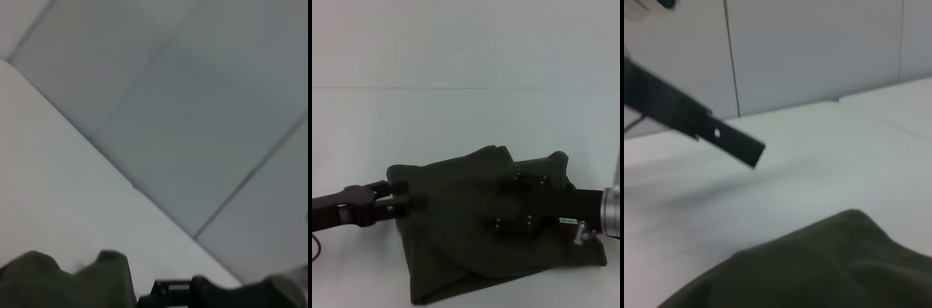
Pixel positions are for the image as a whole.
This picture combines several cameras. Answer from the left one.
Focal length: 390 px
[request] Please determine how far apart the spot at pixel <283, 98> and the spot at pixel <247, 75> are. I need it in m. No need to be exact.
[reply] ~0.10 m
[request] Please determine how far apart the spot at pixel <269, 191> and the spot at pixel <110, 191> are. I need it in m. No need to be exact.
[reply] ~0.34 m
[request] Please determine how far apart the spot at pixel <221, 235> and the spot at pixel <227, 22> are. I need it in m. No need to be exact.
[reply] ~0.49 m
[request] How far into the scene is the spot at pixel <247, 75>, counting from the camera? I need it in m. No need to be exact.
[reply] ~0.89 m
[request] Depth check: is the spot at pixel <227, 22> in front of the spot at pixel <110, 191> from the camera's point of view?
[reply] no
